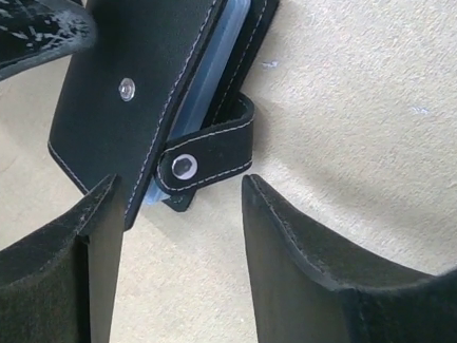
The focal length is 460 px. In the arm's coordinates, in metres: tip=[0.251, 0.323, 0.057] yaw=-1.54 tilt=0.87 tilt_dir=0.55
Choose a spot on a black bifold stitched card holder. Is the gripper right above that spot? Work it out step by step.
Black bifold stitched card holder: pixel (154, 112)
Where the gripper would land: (204, 173)
Offset right in the picture ≈ -0.016 m
Offset up in the picture ≈ 0.022 m
Picture right, in the arm's axes = (cos(yaw), sin(yaw)) = (cos(-1.54), sin(-1.54)) = (0.031, -1.000)
Picture up, in the arm's axes = (-sin(yaw), cos(yaw)) = (1.000, 0.031)
Move = offset right · picture right + offset up · picture up = -0.016 · (0.031, -1.000) + 0.022 · (1.000, 0.031) = (0.022, 0.017) m
Goal = tip + move = (0.251, 0.323) + (0.022, 0.017) = (0.273, 0.340) m
Distance to move = √(0.022² + 0.017²) = 0.028 m
Lined up (within 0.02 m)? 0.028 ≥ 0.02, so no
